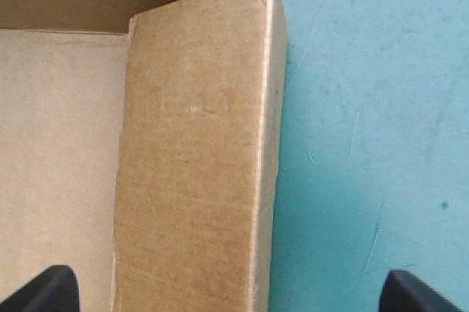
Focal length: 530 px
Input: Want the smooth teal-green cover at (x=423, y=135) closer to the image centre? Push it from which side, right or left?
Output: right
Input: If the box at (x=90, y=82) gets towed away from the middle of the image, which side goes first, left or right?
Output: left
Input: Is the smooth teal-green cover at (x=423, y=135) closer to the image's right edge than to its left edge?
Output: yes
